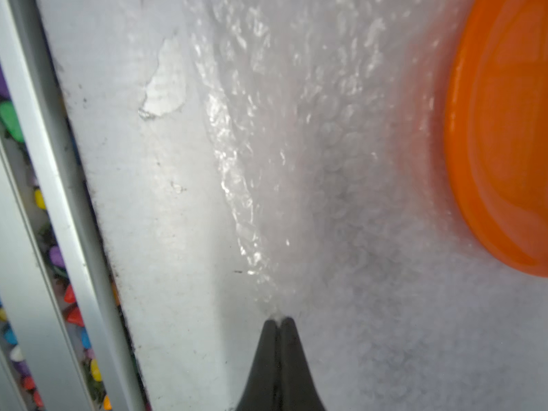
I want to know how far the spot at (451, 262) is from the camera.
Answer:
~0.120 m.
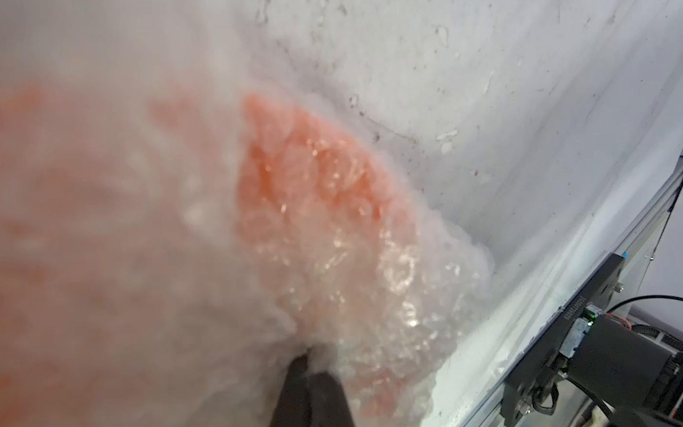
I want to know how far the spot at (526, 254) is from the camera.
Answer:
~0.199 m.
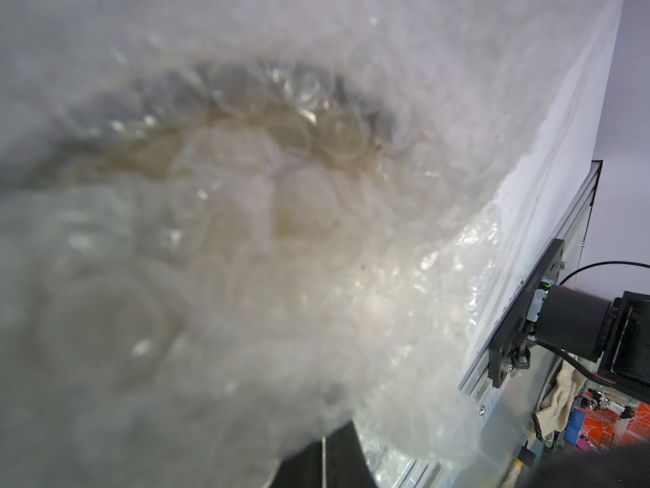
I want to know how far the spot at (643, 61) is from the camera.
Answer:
~0.332 m.
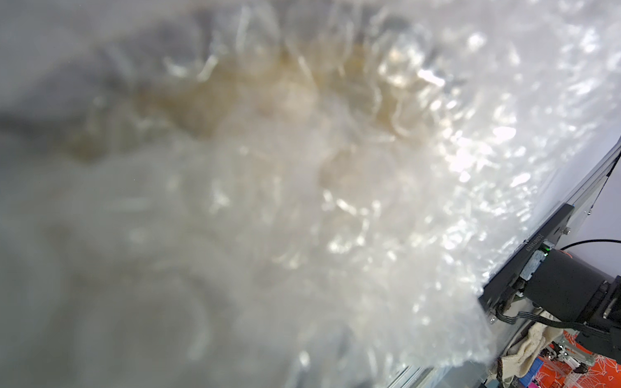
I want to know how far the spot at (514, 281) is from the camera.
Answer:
~0.292 m.
